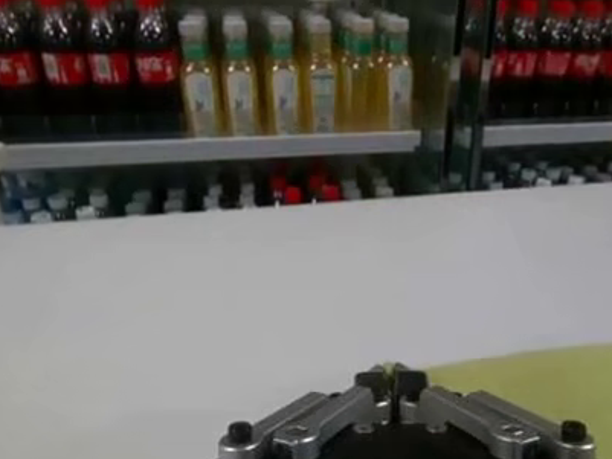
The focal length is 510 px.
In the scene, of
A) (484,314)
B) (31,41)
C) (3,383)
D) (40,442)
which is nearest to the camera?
(40,442)

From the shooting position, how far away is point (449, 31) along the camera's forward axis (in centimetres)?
82.7

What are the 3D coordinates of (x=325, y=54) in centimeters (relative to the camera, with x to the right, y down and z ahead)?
(3.8, -31.1, 91.5)

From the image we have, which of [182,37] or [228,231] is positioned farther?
[182,37]

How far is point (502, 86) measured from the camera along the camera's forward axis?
975mm

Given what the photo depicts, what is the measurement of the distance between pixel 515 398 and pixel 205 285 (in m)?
0.20

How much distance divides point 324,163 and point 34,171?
0.59 m

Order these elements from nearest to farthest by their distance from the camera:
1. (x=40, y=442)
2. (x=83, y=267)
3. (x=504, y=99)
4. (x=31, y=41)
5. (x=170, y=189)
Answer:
(x=40, y=442) < (x=83, y=267) < (x=31, y=41) < (x=504, y=99) < (x=170, y=189)

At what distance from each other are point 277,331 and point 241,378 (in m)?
0.04

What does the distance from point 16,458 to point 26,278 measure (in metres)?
0.16

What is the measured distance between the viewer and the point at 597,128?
3.274 ft

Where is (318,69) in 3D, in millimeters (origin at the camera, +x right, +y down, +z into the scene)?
(25, -284, 913)

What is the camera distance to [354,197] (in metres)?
1.07

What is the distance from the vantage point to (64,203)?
999mm

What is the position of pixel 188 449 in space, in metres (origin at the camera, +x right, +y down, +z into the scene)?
(-0.050, 0.094, 0.215)

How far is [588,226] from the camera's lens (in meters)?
0.40

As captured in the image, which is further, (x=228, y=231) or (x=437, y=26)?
(x=437, y=26)

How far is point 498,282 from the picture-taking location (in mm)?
328

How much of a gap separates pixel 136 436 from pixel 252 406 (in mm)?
51

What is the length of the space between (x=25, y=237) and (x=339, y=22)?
28.61 inches

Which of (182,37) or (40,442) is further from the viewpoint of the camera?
(182,37)

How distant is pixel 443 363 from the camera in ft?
0.84

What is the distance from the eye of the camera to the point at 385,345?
10.73 inches
